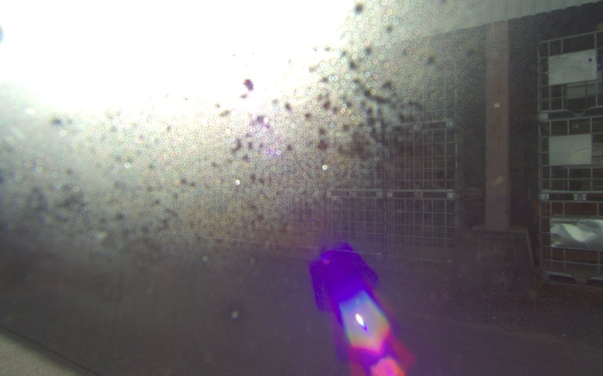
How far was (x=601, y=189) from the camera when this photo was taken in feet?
21.7

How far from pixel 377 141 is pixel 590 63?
144 inches

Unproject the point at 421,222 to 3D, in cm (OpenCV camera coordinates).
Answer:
(244, 68, 784)

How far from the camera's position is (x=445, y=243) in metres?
7.59

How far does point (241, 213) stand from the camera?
28.7 ft

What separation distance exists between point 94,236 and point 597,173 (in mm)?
11600

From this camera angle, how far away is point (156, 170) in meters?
17.0

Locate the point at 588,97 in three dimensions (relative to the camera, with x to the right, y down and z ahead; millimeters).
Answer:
(4706, -1434, 6328)

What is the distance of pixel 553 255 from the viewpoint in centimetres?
696

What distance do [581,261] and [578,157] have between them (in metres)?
2.24

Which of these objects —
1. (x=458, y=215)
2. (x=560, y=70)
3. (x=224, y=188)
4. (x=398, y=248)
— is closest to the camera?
(x=560, y=70)

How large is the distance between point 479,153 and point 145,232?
632 inches

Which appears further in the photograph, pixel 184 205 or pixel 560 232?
pixel 184 205

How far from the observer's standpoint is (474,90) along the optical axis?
13.7 meters

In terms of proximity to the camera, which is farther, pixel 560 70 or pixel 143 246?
pixel 143 246

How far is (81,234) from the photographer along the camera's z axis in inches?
435

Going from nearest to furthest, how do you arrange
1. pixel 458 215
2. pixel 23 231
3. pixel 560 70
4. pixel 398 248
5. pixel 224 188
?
pixel 560 70 < pixel 458 215 < pixel 398 248 < pixel 224 188 < pixel 23 231

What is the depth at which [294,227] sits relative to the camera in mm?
7931

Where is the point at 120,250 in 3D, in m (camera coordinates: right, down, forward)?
(-4.04, 1.35, 8.43)

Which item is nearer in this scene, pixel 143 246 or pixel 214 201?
pixel 143 246

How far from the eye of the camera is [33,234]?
10.9m

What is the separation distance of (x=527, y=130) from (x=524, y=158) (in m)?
1.29

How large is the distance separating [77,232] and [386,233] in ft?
30.3
